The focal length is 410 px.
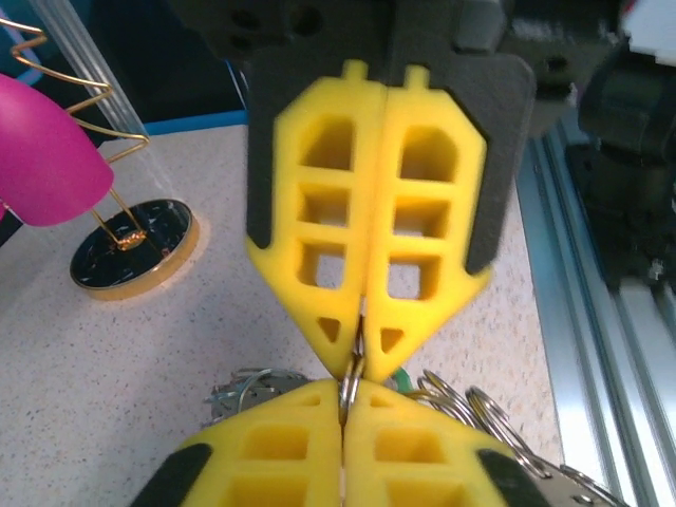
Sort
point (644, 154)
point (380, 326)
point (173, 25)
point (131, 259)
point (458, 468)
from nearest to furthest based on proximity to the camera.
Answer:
point (458, 468) < point (380, 326) < point (644, 154) < point (131, 259) < point (173, 25)

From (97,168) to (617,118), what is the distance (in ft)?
1.336

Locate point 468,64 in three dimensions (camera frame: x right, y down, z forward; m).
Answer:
(0.023, -0.034, 0.073)

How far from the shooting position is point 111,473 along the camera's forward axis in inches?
12.57

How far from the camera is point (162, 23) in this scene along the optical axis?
664mm

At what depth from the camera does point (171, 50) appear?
2.279 ft

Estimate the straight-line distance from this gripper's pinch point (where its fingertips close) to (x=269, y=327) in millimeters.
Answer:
301

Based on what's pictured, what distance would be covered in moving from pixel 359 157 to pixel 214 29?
4.8cm

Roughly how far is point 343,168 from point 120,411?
1.180ft

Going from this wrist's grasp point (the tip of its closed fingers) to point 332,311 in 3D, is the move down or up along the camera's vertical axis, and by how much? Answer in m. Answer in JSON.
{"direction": "up", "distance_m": 0.022}

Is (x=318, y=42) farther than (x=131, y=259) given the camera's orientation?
No

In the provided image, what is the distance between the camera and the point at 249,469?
2.33 inches

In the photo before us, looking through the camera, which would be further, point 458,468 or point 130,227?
point 130,227

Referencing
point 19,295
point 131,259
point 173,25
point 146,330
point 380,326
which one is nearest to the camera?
point 380,326

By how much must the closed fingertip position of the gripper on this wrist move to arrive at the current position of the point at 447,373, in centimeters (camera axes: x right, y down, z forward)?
(8.3, 5.8, 22.3)

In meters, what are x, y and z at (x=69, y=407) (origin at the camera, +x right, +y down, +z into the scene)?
(-0.246, 0.141, 0.372)

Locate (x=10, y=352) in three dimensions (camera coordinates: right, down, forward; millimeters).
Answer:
(-353, 107, 438)

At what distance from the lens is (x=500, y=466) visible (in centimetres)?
5.9

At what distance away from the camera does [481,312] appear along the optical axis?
1.135ft

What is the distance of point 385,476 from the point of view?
5.8cm

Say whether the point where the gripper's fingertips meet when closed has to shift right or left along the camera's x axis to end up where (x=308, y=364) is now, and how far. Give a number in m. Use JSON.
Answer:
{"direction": "left", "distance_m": 0.026}

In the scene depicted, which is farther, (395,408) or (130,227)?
(130,227)

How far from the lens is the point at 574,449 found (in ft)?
0.865

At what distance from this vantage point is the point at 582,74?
10.0cm

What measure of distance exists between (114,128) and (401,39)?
86.6cm

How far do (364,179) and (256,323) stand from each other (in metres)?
0.332

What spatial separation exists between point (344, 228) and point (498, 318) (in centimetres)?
29.3
